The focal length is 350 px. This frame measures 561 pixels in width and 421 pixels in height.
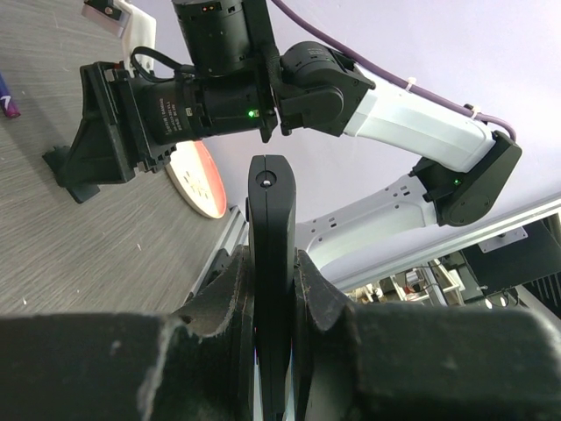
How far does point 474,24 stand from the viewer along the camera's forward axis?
0.66 meters

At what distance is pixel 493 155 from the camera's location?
1.238 ft

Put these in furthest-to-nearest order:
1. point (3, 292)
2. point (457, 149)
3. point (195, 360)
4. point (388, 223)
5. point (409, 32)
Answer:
point (409, 32) > point (388, 223) > point (457, 149) > point (3, 292) > point (195, 360)

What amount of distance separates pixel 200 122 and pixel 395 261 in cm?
67.0

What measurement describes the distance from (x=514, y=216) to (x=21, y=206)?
90.7 cm

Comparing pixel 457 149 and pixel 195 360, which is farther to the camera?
pixel 457 149

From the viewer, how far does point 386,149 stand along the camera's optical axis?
76.0 centimetres

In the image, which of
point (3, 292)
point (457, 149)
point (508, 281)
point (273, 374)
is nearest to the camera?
point (273, 374)

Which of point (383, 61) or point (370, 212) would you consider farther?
point (383, 61)

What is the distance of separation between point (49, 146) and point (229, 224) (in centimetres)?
41.6

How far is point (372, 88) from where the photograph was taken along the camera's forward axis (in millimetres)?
304

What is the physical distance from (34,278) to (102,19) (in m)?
0.22

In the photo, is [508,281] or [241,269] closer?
[241,269]

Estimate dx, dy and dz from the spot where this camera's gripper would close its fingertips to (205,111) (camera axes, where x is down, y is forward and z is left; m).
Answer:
(-0.106, 0.150, 0.063)

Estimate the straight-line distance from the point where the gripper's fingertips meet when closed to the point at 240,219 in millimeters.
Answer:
671

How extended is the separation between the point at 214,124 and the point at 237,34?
79 millimetres

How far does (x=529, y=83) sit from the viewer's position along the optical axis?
0.69 meters

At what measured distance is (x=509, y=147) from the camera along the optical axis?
1.201ft

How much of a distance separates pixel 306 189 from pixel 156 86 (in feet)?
1.74

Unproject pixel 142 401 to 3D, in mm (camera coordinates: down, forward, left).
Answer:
(16, 29, 12)

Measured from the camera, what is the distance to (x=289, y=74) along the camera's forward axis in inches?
11.56

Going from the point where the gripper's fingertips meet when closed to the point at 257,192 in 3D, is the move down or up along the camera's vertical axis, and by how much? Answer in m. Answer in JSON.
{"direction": "up", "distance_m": 0.024}

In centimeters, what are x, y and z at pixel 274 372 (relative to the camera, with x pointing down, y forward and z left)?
(5.0, 10.7, 0.2)

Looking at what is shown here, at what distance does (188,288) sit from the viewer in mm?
474

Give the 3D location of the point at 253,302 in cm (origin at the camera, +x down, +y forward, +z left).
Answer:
(2.4, 9.2, 0.7)

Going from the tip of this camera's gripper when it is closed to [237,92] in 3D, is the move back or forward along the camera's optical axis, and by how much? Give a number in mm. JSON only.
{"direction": "forward", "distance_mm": 142}

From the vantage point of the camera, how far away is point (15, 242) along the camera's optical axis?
264 millimetres
